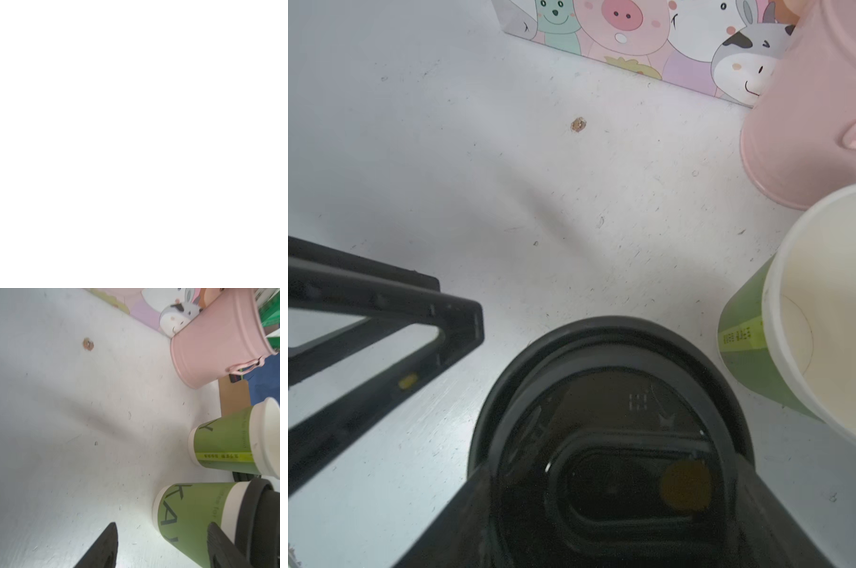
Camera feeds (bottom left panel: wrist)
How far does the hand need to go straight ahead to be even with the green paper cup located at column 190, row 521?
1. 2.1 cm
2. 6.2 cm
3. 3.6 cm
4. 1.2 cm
3. 3.6 cm
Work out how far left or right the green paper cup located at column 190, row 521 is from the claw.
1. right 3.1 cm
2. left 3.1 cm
1. right 3.1 cm
